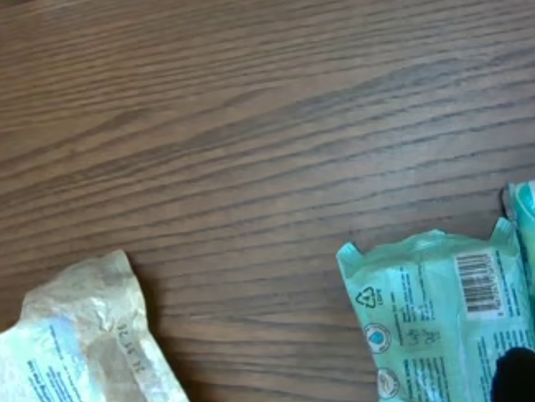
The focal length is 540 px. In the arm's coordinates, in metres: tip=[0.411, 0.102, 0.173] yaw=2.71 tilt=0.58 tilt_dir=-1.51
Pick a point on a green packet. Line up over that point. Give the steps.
Green packet: at (435, 285)
Spot straight below the gripper: (343, 278)
Error right in the image ≈ 0.040 m
Error up in the image ≈ -0.001 m
Image right, in the arm's axes = (cos(yaw), sin(yaw)) = (cos(2.71), sin(2.71)) = (-0.908, 0.418)
Image up, in the arm's axes = (-sin(yaw), cos(yaw)) = (-0.418, -0.908)
Move = error right * image right + error up * image up = 0.040 * (-0.908, 0.418) + (-0.001) * (-0.418, -0.908) = (-0.036, 0.018) m
Target = tip + move = (0.411, 0.102) + (-0.036, 0.018) = (0.375, 0.120) m
Distance to move = sqrt((-0.036)^2 + 0.018^2) = 0.040 m
Already lined up (within 0.02 m)? 0.040 >= 0.02, so no
